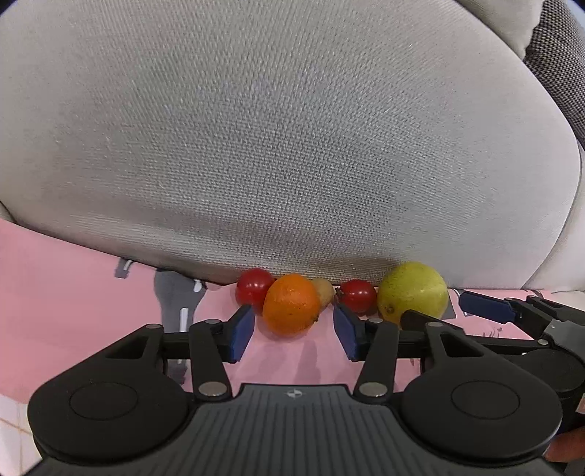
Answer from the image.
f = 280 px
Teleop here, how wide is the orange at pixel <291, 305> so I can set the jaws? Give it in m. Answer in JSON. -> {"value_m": 0.043}
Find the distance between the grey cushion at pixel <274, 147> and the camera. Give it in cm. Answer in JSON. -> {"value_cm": 16.7}
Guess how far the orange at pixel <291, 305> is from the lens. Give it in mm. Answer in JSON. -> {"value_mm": 184}
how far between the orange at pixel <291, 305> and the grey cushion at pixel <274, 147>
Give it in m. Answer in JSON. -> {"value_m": 0.105}
